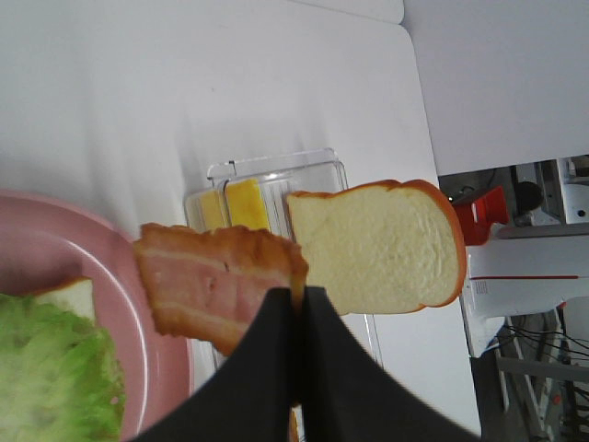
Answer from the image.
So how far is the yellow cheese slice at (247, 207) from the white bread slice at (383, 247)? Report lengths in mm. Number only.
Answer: 124
